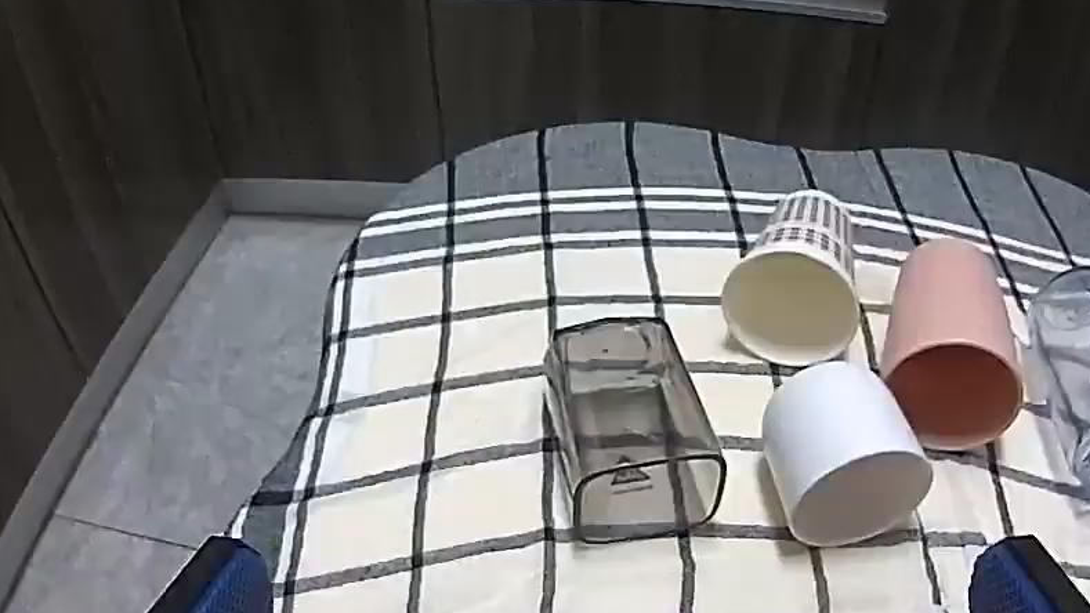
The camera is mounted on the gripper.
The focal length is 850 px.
the white cup @ (848,465) span across:
63mm
distance between the white cup @ (848,465) and the pink cup @ (948,341):
90mm
